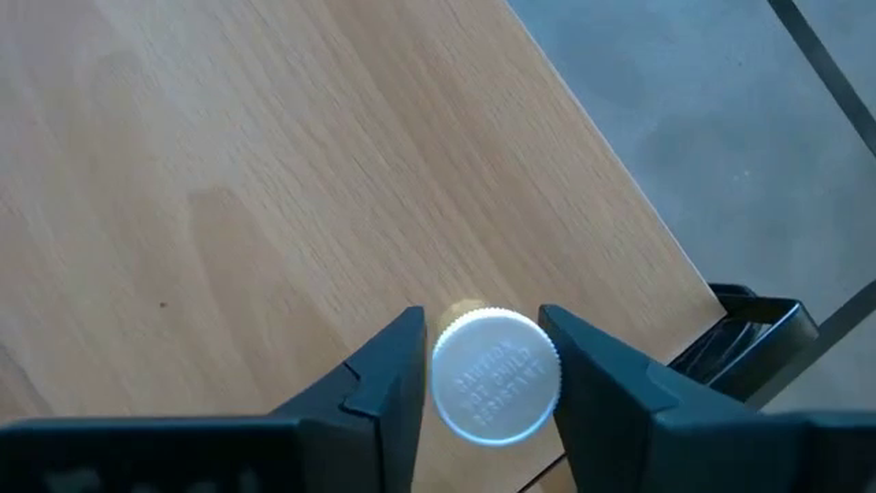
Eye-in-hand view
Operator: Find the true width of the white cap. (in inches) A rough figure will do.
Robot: Roughly 1 inch
